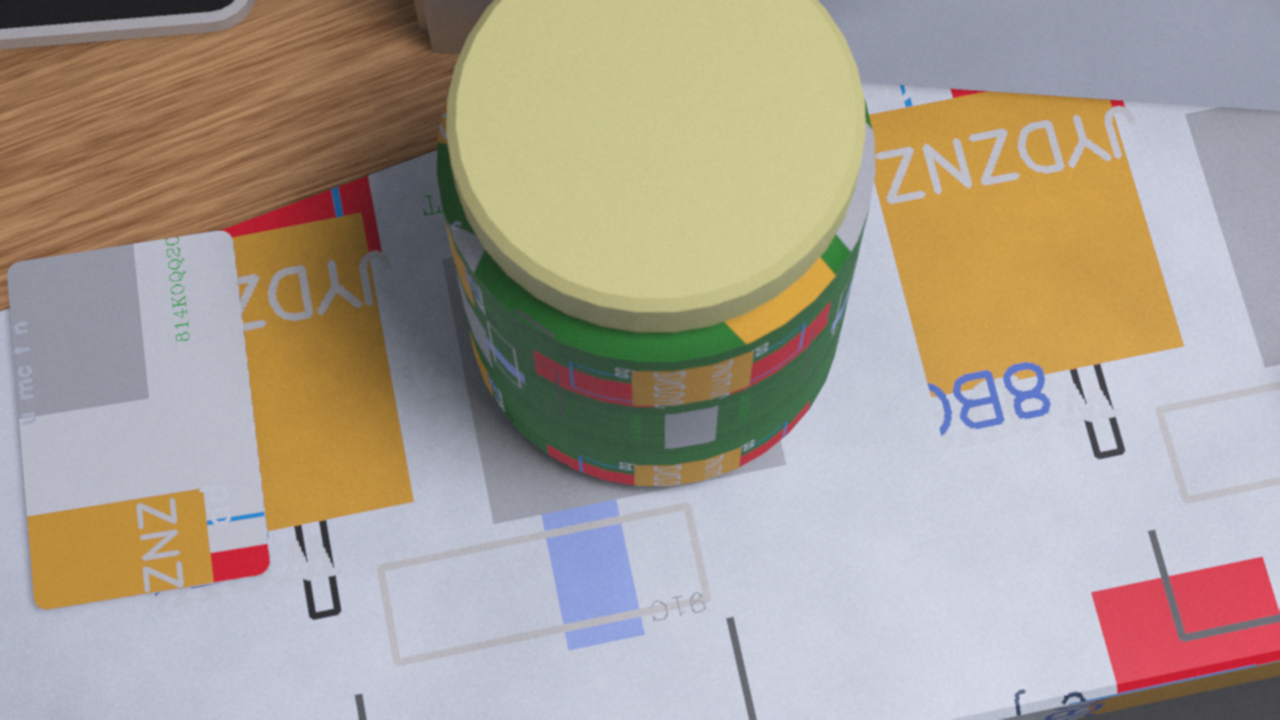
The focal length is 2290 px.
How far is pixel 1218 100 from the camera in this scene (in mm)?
558

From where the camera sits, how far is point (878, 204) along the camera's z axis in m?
0.56

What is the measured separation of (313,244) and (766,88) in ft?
0.51

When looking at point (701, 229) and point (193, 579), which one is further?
point (193, 579)

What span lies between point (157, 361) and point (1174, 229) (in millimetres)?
245

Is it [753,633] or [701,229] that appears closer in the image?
[701,229]

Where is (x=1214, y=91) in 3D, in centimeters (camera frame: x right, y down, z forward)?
(13.9, -6.5, 55.4)

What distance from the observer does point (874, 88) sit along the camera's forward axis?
56.5 centimetres

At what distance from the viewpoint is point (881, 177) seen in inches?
21.93

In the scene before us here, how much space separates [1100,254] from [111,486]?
0.786ft

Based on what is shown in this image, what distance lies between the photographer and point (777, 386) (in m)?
0.48

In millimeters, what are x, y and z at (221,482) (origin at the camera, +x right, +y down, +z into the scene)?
(-97, 28, 530)

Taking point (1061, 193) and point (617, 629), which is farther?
point (1061, 193)

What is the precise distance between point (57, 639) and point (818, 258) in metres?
0.20

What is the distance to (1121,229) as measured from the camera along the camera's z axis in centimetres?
55.2

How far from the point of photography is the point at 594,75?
441 millimetres

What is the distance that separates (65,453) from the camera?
0.53 meters
